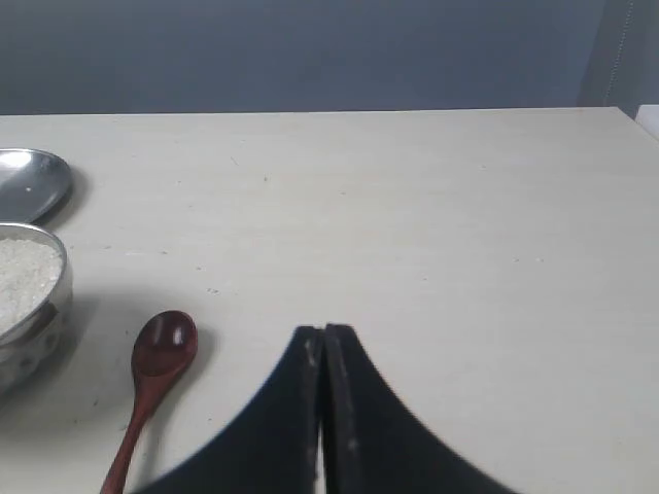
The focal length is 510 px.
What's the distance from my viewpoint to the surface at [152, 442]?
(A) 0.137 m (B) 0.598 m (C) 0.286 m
(C) 0.286 m
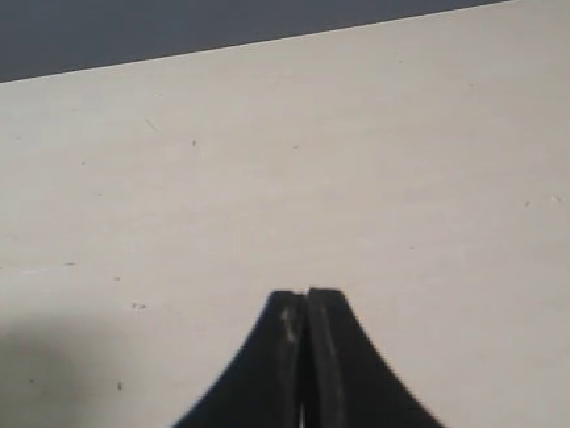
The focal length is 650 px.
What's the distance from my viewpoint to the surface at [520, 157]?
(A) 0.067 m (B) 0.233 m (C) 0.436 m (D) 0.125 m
(C) 0.436 m
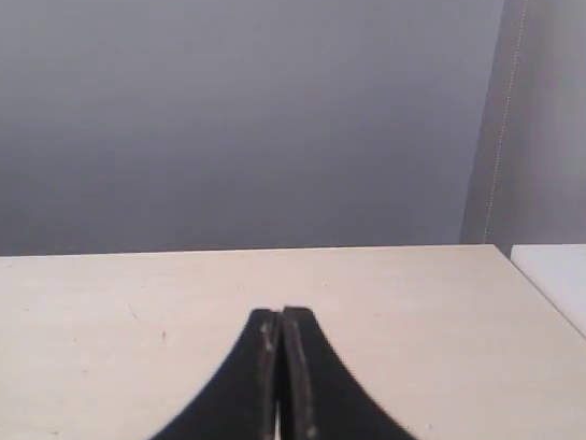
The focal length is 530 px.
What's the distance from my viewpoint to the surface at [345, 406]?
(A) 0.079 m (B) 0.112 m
(A) 0.079 m
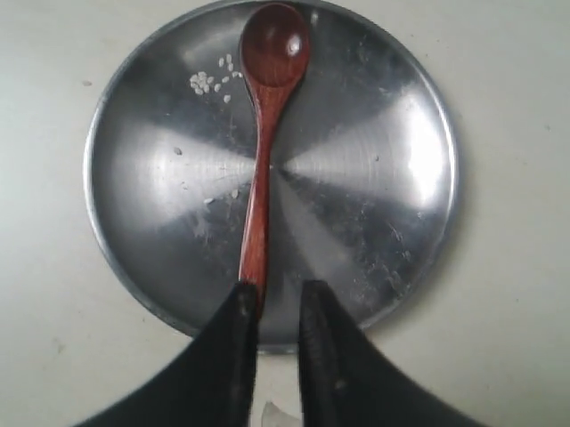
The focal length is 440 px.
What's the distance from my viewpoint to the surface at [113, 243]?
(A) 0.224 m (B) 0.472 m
(A) 0.224 m
